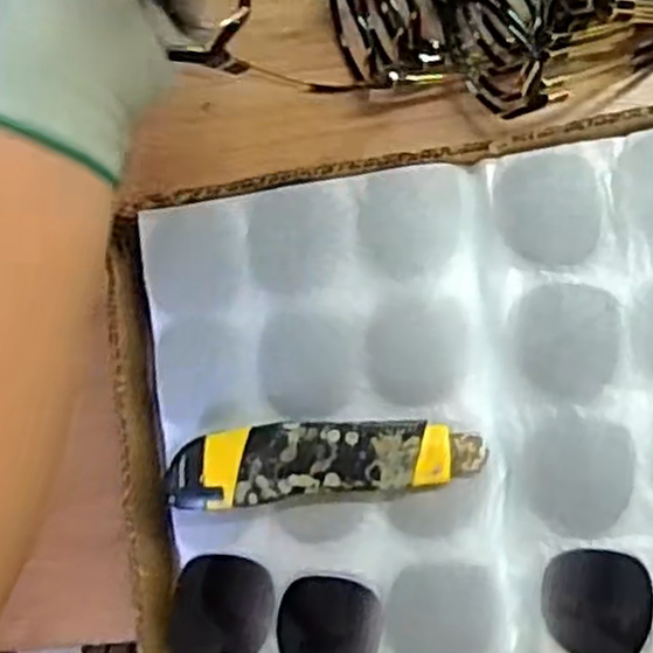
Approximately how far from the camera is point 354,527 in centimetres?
46.4

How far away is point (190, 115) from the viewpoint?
0.538 metres

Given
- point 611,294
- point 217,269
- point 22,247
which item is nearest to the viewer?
point 22,247

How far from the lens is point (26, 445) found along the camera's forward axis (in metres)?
0.345

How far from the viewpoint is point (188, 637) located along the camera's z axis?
19.81 inches

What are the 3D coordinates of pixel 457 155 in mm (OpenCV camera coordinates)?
(69, -89, 457)

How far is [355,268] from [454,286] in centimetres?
5.2

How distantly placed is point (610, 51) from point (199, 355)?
27.8 centimetres

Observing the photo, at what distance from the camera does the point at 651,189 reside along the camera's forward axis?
0.425m

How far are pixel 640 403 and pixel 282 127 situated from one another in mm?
264

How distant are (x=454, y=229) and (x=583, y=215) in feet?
0.219

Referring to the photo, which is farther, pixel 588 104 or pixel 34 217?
pixel 588 104

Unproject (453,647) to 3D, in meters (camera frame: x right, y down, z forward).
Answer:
(0.066, 0.164, 0.451)

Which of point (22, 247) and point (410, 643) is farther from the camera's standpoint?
point (410, 643)

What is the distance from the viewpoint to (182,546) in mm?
487

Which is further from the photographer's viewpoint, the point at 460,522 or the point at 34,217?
the point at 460,522

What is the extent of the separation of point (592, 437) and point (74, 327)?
248mm

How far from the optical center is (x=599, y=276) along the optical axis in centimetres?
43.6

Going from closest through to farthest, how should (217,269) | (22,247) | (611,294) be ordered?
(22,247) → (611,294) → (217,269)

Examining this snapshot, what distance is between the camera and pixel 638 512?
16.82 inches

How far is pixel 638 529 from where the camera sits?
1.402 feet

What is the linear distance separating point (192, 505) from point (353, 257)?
0.494 feet

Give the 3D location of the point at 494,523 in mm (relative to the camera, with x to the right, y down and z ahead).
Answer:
(87, 102, 453)
